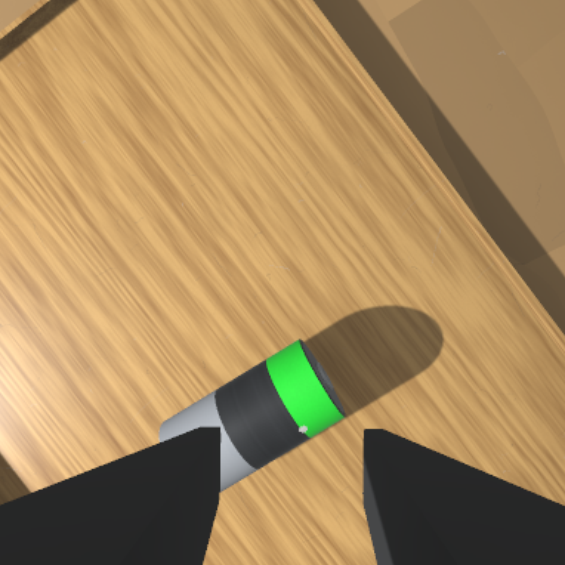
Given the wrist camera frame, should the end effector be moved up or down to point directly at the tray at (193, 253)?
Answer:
To face the tray head-on, the arm should shift in its camera frame up.
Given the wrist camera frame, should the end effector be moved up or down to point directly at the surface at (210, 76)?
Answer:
To face the surface at (210, 76) head-on, the arm should shift in its camera frame up.
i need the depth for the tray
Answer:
In this image, the depth of the tray is roughly 20.4 cm.
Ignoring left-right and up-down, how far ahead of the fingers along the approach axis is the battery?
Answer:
Along the gripper's pointing direction, the battery lies ahead of the fingertips by 5.4 cm.
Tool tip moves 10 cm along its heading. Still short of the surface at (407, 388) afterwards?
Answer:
No
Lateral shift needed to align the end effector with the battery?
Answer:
The side offset from the fingertips to the battery works out to 1.0 cm left.
